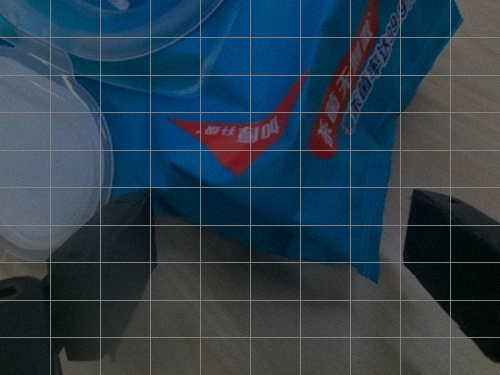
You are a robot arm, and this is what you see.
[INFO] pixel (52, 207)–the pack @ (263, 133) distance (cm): 7.8
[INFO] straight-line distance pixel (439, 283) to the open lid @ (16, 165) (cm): 13.6
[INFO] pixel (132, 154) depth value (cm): 10.6
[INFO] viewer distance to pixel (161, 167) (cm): 9.2
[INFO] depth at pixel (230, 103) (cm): 9.4
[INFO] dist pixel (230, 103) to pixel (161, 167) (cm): 2.6
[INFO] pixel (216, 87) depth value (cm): 9.6
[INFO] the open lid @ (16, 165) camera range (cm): 11.9
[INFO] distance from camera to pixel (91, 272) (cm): 6.1
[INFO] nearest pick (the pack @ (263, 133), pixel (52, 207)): pack @ (263, 133)
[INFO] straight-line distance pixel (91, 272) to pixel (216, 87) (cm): 5.9
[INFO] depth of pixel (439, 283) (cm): 7.9
